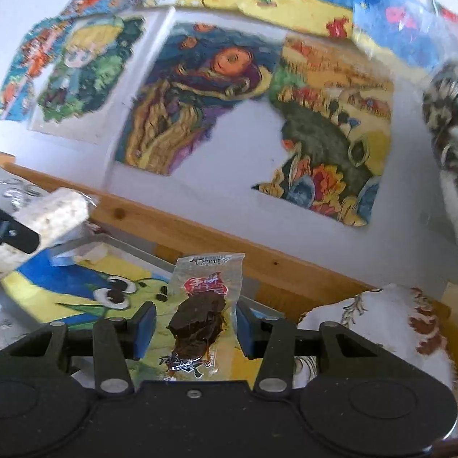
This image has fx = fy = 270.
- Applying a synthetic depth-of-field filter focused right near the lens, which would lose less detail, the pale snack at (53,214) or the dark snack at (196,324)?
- The dark snack
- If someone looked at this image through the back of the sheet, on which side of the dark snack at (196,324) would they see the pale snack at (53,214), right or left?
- Right
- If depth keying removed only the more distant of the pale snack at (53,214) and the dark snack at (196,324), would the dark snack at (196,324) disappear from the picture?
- No
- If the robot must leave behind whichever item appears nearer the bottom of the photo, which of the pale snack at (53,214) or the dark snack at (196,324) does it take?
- The pale snack
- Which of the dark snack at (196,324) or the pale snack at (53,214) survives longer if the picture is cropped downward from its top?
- The dark snack
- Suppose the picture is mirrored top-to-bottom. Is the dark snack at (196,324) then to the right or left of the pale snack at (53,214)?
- Right
